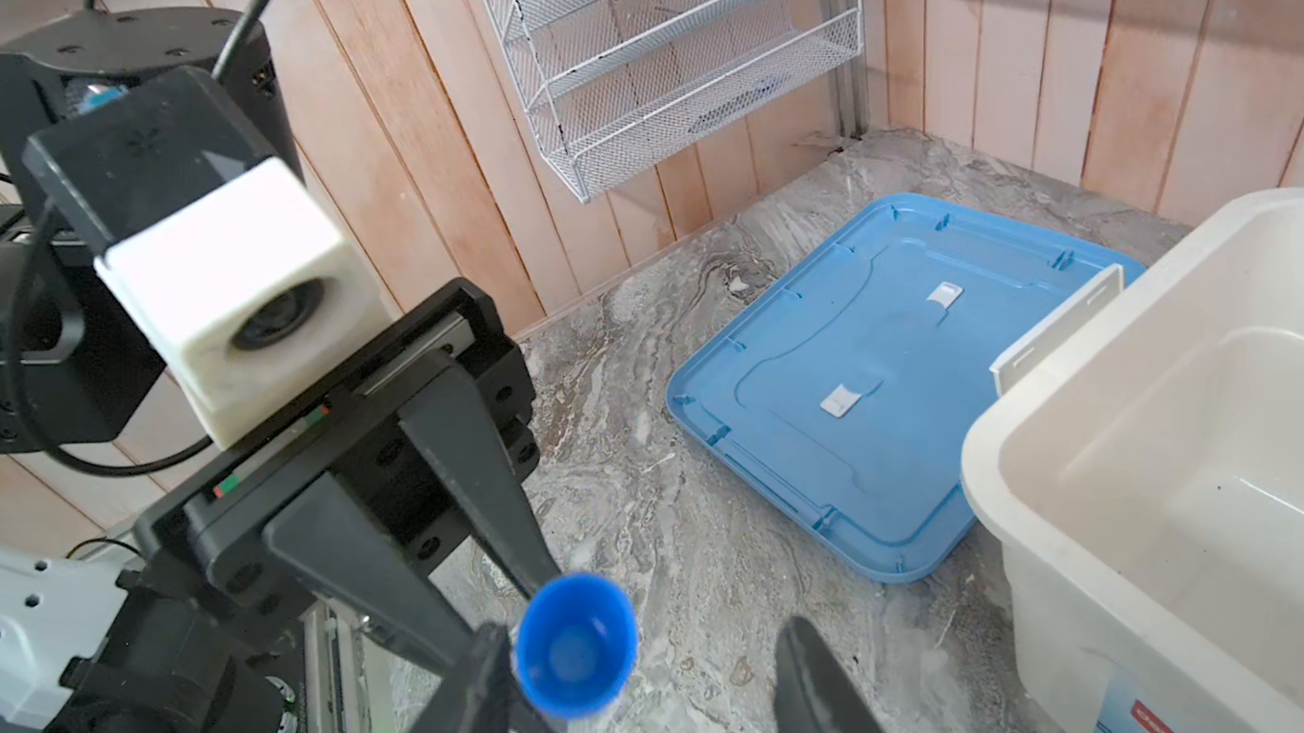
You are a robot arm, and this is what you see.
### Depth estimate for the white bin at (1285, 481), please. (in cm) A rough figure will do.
35 centimetres

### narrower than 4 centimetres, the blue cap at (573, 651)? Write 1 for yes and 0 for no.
1

